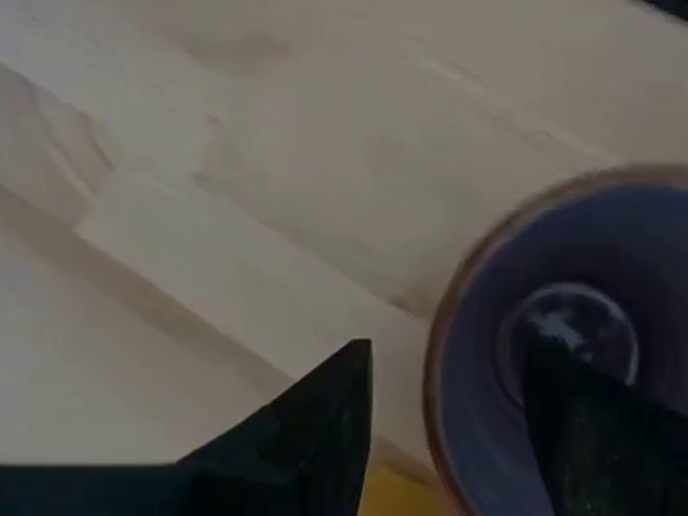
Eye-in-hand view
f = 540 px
[request] the point at (230, 320) vs the purple mug at (663, 362), which is further away
[reply] the point at (230, 320)
[request] the point at (622, 142) vs the point at (164, 72), which is further away
[reply] the point at (164, 72)
[request] the point at (62, 260) vs the point at (615, 493), which is further away
[reply] the point at (62, 260)
[request] the point at (627, 486) vs the point at (265, 280), which is further away
[reply] the point at (265, 280)
[request] How far is the purple mug at (663, 362) away from the point at (615, 493)?
[reply] 72 mm
